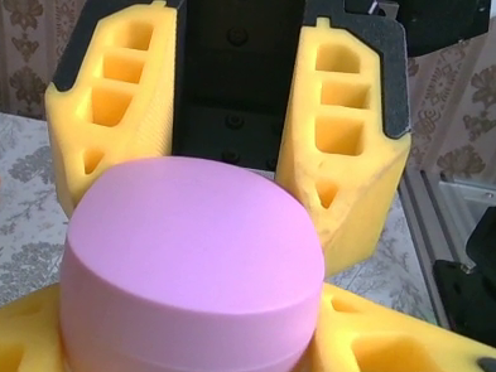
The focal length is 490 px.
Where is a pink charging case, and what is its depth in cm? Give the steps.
Location: (193, 264)
Edges: (61, 294), (319, 294)
Apparent span = 319 - 61 = 258 px
True span ≈ 3.5 cm
Depth = focal length * true span / apparent span = 490 * 3.5 / 258 = 6.6 cm
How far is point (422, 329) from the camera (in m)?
0.070
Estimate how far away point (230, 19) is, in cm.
15.0
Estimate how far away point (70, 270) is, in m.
0.066
